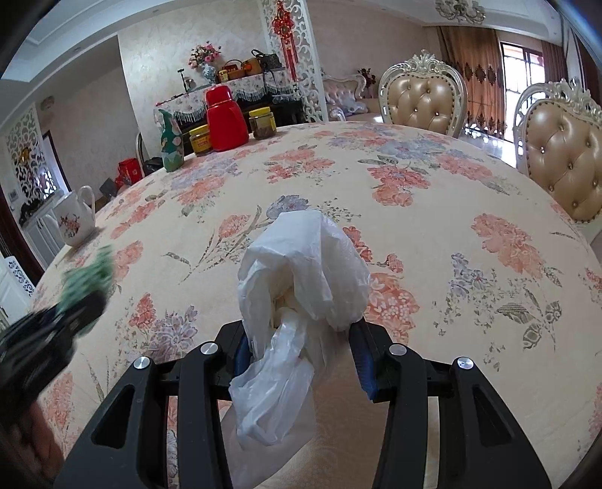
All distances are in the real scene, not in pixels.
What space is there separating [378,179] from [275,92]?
2.53 m

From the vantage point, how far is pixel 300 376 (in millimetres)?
70

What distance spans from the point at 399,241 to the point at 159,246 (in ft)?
1.09

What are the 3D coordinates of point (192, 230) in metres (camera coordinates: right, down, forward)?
(-0.168, -0.029, 0.325)

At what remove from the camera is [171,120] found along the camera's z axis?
0.61 meters

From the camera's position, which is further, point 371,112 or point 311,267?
point 371,112

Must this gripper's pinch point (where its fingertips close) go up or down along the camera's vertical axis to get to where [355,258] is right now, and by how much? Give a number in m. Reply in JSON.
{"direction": "up", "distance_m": 0.033}

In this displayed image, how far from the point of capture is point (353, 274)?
92mm

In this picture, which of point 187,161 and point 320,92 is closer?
point 187,161

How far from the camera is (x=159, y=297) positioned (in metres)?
0.22

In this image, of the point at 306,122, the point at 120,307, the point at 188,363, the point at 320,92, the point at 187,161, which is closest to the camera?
the point at 188,363

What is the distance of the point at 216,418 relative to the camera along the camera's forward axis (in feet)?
0.16

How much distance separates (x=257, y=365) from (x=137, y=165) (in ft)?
9.92

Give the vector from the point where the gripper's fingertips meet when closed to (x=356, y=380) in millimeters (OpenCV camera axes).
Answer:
(33, 49, 1)

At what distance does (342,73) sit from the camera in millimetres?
2714

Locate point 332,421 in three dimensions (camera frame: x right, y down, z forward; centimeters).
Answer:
(1.8, 10.4, 11.1)

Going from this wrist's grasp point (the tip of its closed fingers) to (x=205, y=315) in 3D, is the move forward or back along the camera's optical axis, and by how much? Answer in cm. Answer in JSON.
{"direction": "forward", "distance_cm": 6.5}

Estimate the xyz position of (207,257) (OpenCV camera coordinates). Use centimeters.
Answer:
(-11.4, 1.1, 26.3)

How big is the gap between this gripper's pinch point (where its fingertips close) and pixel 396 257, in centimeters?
12.3

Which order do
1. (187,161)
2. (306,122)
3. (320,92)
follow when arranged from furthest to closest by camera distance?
(306,122) > (320,92) > (187,161)

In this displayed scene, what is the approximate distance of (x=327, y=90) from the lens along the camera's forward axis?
260.5cm

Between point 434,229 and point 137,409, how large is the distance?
280 millimetres

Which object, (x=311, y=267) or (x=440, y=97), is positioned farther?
(x=440, y=97)

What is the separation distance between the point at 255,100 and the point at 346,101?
1.28 metres

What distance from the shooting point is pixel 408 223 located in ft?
0.81

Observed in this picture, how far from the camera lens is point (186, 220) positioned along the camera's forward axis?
356 millimetres

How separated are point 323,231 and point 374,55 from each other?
14.315 ft
